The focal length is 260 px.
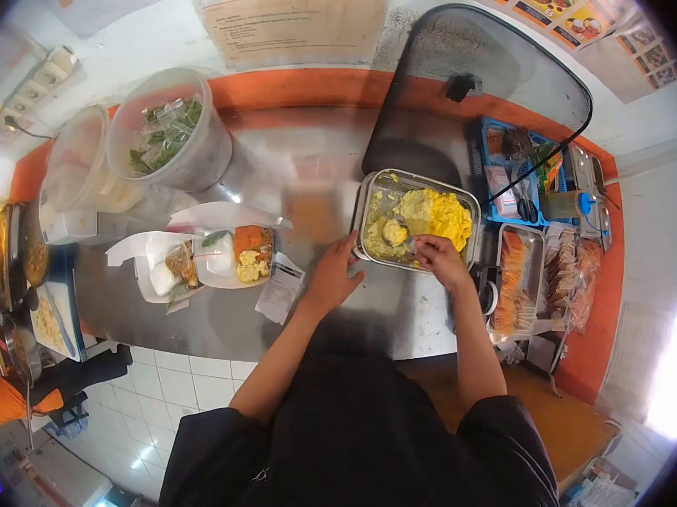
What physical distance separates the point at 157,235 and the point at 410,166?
0.693m

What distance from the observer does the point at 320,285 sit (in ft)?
1.480

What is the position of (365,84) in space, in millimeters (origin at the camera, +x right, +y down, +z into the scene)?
(68, -397, 514)

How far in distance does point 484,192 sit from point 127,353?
2.123 meters

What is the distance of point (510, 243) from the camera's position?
0.589 metres

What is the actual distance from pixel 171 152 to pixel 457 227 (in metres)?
0.671

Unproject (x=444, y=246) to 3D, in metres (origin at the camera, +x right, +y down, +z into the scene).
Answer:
(0.207, -0.013, 0.478)

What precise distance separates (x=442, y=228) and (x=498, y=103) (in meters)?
0.419

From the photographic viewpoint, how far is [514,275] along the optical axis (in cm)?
58.0

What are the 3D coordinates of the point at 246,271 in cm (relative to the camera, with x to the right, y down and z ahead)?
(-20.2, 3.9, 54.6)

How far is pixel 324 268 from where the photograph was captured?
46.5 centimetres

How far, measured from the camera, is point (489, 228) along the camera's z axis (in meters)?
0.647

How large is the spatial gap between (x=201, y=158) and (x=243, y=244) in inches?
8.27

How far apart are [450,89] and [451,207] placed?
10.87 inches

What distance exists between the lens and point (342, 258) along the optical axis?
47.1 centimetres

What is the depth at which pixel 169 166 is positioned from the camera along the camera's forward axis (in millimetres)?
349

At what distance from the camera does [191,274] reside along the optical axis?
548mm

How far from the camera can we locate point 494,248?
63.6cm
